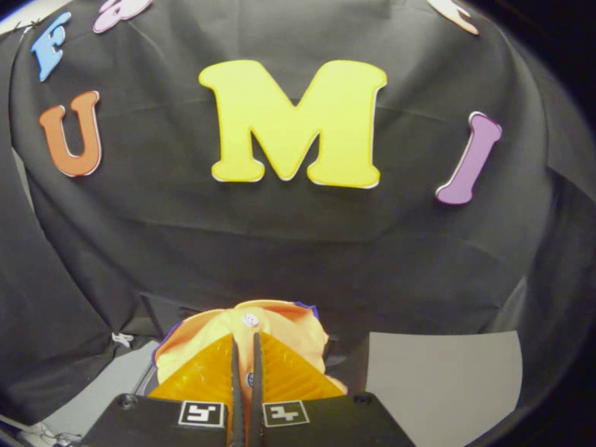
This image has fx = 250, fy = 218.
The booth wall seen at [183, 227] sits 25.3in from the camera.
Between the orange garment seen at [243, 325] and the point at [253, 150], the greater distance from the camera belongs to the point at [253, 150].
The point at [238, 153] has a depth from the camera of 19.2in.
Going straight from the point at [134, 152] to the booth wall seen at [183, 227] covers 11.1in.
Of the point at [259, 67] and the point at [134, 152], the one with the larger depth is the point at [134, 152].
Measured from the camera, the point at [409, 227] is 24.2in away.
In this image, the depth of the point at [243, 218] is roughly 23.8in.
